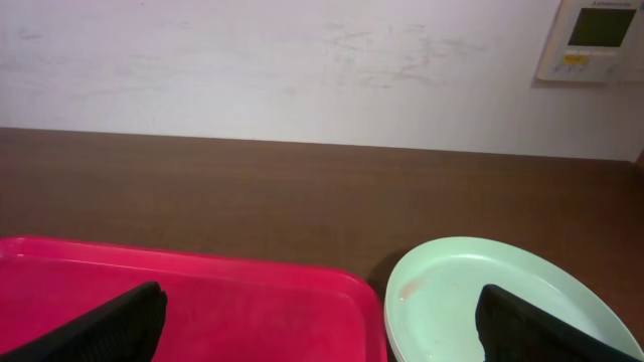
Question: What planar nudge makes the fingers point straight at the red tray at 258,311?
(a) right: 0.054 metres, up: 0.153 metres
(b) left: 0.054 metres, down: 0.153 metres
(c) right: 0.054 metres, down: 0.153 metres
(d) left: 0.054 metres, up: 0.153 metres
Answer: b

Question: Identify whether the plate at 441,275 is left or right of the gripper in the image.
(a) right
(b) left
Answer: a

Question: What is the depth gap between the gripper fingertips and the red tray, along the approach direction only?
(a) 0.306 metres
(b) 0.064 metres
(c) 0.140 metres
(d) 0.029 metres
Answer: c

Question: Along the direction of approach, how far does the plate at 441,275 lie ahead of the tips?
(a) 0.339 metres
(b) 0.089 metres
(c) 0.174 metres
(d) 0.662 metres
Answer: c

